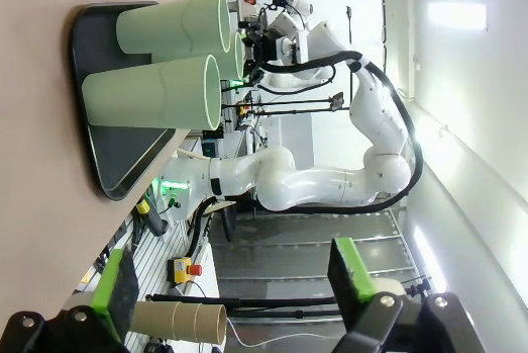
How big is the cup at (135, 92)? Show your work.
Real span ≈ 17.0 cm
Edge pixels: (82, 92), (220, 92)
Apparent span = 220 - 82 = 138 px
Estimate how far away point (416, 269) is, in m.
3.58
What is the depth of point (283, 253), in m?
4.25
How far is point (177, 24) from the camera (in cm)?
47.6
